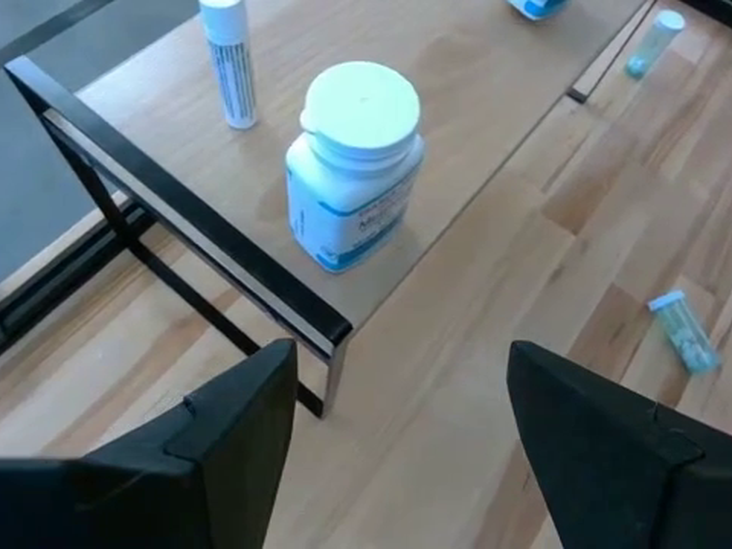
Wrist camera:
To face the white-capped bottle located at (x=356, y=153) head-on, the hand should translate 14 mm left and 39 mm up.
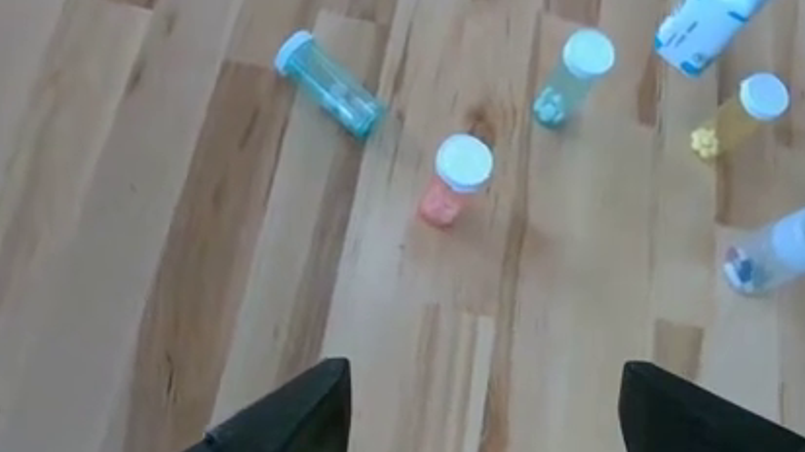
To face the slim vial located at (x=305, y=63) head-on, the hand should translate 86 mm left and 50 mm up.
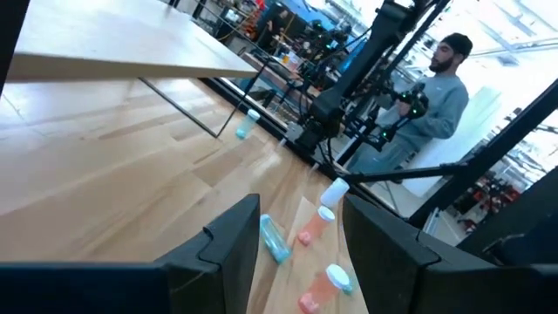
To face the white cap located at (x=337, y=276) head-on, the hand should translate 51 mm right and 166 mm down.
